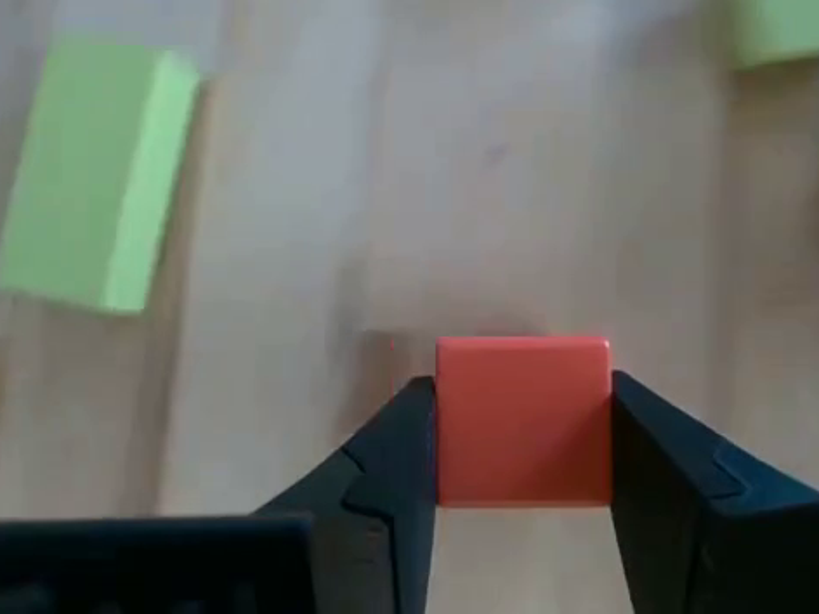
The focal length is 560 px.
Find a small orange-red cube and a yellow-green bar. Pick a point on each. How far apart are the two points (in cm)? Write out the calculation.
Small orange-red cube: at (523, 417), depth ≈ 9.4 cm
Yellow-green bar: at (91, 176), depth ≈ 12.2 cm
Gap across the image ≈ 10.3 cm
Depth gap = 12.2 - 9.4 = 2.8 cm
Total distance = sqrt(gap across the image^2 + depth gap^2) = sqrt(10.3^2 + 2.8^2) = 10.7 cm
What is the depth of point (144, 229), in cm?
12.9
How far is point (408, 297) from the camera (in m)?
0.132
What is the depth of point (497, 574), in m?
0.127
